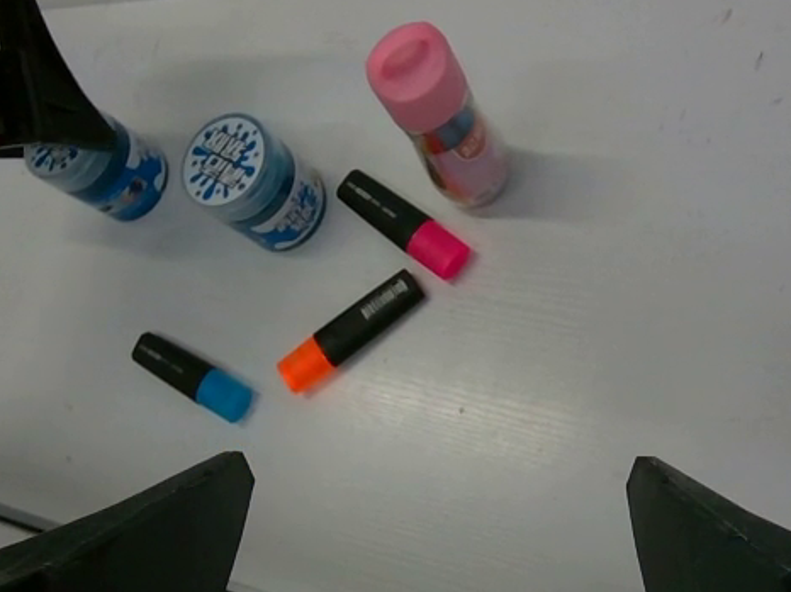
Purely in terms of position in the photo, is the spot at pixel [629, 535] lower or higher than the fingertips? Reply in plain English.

In the photo, the spot at pixel [629, 535] appears lower than the fingertips.

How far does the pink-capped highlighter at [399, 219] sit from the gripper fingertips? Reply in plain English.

My estimate: 29.6cm.

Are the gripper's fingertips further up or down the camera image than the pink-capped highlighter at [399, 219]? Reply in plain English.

In the camera image, the gripper's fingertips appear further down.

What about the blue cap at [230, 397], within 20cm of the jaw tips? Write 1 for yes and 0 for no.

0

